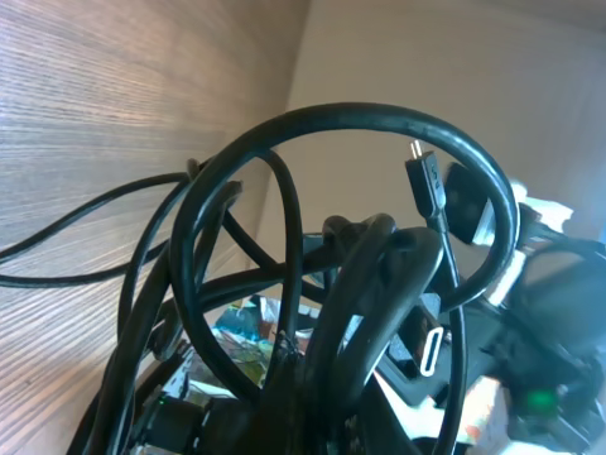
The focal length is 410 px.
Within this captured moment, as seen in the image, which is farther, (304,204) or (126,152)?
(304,204)

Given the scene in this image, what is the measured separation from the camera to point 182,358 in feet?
2.06

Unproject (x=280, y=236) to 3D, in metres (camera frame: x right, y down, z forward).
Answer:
(-0.053, 0.023, 1.021)

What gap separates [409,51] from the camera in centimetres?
89.5

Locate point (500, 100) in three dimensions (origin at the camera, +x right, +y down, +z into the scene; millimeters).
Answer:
(439, -282, 881)

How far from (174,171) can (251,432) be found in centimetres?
44.8

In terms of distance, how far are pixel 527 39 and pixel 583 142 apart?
257 millimetres

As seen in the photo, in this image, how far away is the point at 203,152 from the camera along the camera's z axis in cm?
54.5

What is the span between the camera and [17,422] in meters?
0.33

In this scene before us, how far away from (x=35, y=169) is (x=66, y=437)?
0.914ft

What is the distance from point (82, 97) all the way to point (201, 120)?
0.724 feet

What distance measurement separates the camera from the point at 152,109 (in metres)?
0.39

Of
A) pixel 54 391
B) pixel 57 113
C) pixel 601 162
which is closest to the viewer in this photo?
pixel 57 113

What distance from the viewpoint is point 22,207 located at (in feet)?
0.90

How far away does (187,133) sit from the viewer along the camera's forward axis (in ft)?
1.58

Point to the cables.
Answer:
(350,291)

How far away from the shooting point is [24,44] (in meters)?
0.24

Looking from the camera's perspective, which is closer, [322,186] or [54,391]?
[54,391]
